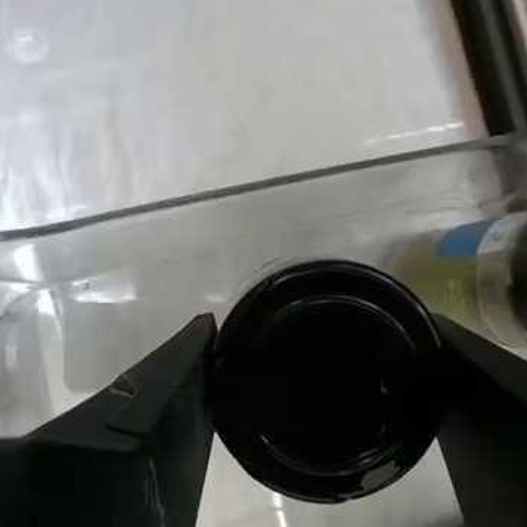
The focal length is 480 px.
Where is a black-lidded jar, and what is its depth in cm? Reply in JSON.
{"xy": [328, 375], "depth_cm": 8.9}
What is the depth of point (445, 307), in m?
0.163
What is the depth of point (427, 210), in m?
0.232
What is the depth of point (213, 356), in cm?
9.0
